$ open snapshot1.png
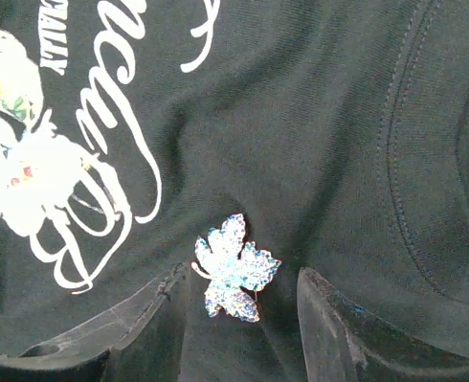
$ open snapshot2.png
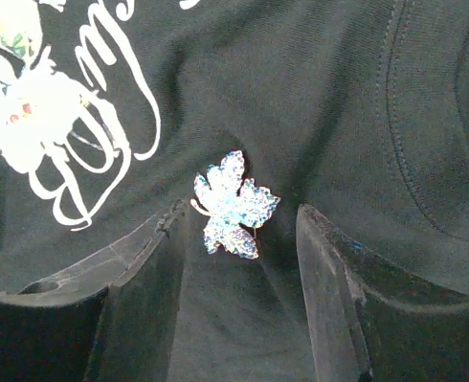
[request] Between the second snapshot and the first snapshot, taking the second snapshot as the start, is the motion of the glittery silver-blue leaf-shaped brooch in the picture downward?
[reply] yes
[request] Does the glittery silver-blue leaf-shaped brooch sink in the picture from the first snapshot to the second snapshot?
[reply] no
